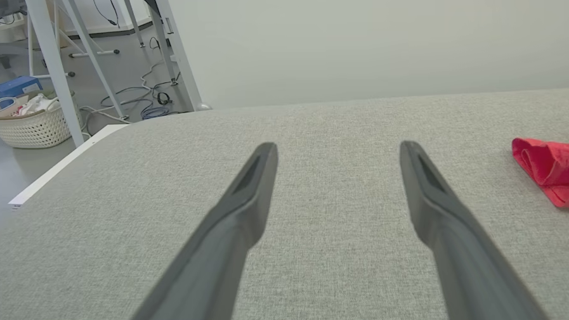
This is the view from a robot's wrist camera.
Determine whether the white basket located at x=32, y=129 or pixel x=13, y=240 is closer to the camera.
pixel x=13, y=240
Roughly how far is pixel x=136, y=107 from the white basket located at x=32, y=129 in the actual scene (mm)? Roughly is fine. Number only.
397
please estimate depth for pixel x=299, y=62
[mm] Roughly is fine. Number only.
672
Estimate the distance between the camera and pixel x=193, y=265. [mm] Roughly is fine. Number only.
68
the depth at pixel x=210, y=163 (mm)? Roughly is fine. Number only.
361
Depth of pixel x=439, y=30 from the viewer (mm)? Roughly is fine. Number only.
555
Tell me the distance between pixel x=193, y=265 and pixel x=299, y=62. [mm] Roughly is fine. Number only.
652
